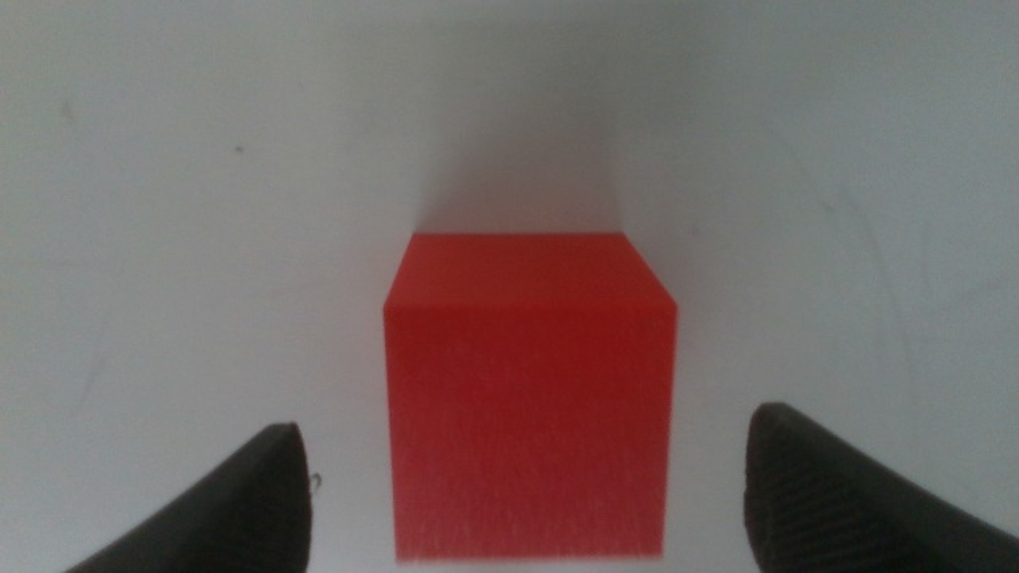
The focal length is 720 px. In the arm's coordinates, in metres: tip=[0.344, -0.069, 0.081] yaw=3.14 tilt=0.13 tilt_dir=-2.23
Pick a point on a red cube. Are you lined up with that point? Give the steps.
Red cube: at (529, 390)
Where the gripper would land: (531, 467)
Offset right in the picture: about 0.000 m
Offset up in the picture: about 0.014 m
Picture right, in the arm's axes = (cos(yaw), sin(yaw)) = (cos(3.14), sin(3.14)) = (-1.000, 0.002)
Picture up, in the arm's axes = (-sin(yaw), cos(yaw)) = (-0.002, -1.000)
Move = offset right * picture right + offset up * picture up = 0.000 * (-1.000, 0.002) + 0.014 * (-0.002, -1.000) = (0.000, -0.014) m
Target = tip + move = (0.344, -0.069) + (0.000, -0.014) = (0.344, -0.083) m
Distance to move = sqrt(0.000^2 + (-0.014)^2) = 0.014 m
Lined up (within 0.02 m)? 0.014 < 0.02, so yes
